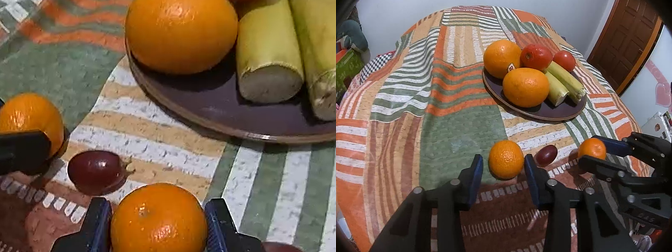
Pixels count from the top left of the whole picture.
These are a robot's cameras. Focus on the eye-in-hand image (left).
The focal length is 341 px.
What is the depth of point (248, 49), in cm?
16.6
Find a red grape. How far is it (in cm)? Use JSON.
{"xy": [94, 168], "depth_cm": 15.2}
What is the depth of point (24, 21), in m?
0.251
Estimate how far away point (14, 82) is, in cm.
22.2
